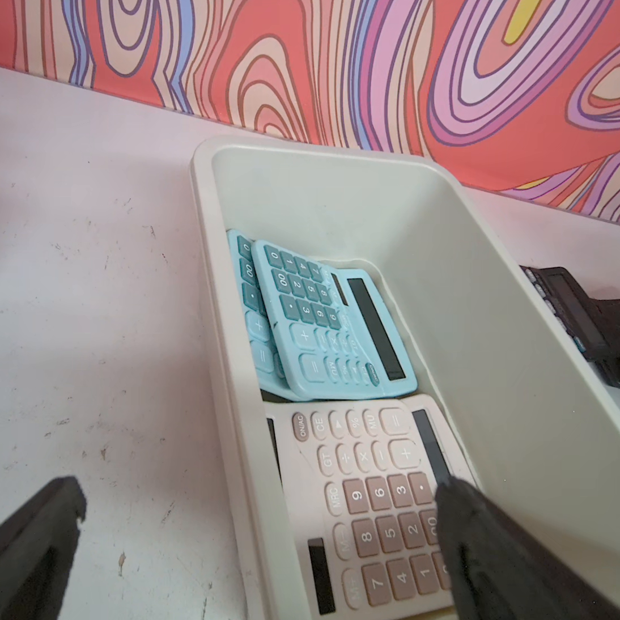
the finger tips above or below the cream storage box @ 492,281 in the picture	below
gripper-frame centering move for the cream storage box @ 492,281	168mm to the right, then 31mm down
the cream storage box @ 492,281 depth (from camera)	270mm
